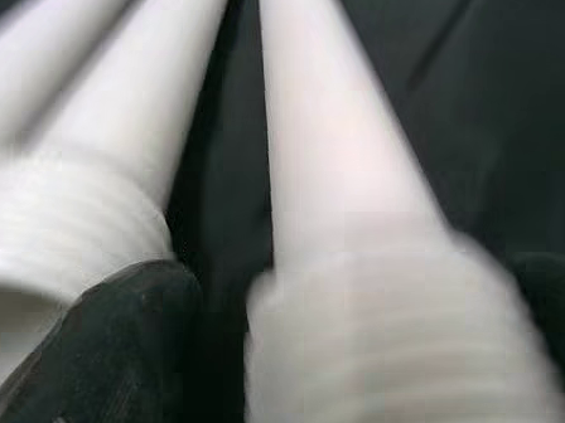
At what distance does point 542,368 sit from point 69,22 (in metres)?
0.169

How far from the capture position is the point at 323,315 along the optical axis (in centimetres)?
6.9

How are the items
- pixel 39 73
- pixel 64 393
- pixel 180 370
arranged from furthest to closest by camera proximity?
pixel 39 73 > pixel 180 370 > pixel 64 393

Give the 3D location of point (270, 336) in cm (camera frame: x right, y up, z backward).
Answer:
(-0.2, -1.8, -7.4)

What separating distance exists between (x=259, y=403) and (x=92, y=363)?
2.2 centimetres

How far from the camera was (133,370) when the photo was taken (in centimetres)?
6.8

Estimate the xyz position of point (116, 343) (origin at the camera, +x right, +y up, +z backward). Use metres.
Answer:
(-0.022, -0.017, -0.066)

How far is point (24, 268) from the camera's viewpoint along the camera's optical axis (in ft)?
0.265

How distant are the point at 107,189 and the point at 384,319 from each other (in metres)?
0.058

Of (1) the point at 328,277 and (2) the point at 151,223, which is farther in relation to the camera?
(2) the point at 151,223

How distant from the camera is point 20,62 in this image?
0.476 ft

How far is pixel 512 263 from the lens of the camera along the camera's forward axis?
82mm

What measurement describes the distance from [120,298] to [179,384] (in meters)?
0.020

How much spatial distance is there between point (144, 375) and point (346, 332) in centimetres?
2.9

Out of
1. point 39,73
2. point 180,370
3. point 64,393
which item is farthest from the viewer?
point 39,73

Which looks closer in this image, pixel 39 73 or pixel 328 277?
pixel 328 277

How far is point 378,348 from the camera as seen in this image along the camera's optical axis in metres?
0.064

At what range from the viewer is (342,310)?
0.069m

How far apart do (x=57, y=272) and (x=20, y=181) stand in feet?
0.064

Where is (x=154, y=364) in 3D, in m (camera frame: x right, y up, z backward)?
(-0.019, -0.022, -0.074)

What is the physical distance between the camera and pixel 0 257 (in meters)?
0.081

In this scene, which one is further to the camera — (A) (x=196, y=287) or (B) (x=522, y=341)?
(A) (x=196, y=287)

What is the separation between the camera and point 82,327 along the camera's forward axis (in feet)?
0.210
